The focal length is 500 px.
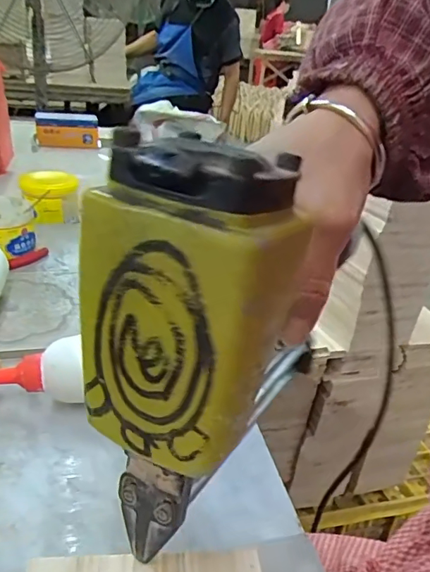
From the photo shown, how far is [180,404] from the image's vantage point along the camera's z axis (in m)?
0.150

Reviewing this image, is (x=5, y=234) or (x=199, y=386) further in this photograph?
(x=5, y=234)

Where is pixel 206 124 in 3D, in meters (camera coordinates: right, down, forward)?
(-0.036, -0.640, 2.076)

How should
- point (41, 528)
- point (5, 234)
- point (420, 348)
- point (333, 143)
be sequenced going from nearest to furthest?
point (333, 143) < point (41, 528) < point (5, 234) < point (420, 348)

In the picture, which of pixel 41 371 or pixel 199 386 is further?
pixel 41 371

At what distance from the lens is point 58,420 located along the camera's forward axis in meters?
0.375

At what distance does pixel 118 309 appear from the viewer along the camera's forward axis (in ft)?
0.489

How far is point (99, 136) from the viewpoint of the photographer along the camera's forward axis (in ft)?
3.662

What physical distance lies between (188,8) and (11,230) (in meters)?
2.346

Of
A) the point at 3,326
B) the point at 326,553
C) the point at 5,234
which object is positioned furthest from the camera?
the point at 5,234

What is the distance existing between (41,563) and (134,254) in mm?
152

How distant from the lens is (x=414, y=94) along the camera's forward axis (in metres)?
0.244

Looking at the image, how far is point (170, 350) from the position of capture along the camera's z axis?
145mm

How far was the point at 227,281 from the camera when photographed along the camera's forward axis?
0.133m

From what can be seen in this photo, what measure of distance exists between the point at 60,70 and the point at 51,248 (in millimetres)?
1285

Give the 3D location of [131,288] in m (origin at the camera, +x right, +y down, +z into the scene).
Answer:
(-0.024, 0.001, 0.144)

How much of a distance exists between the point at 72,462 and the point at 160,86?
2.499 m

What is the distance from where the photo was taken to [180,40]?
261.5 cm

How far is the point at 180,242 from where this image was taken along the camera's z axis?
133 mm

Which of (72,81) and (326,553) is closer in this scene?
(326,553)

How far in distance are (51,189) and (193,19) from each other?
2.170 m

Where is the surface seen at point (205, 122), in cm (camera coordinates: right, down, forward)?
(-4.2, -65.9, 210.2)

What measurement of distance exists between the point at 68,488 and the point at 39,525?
3.2 cm
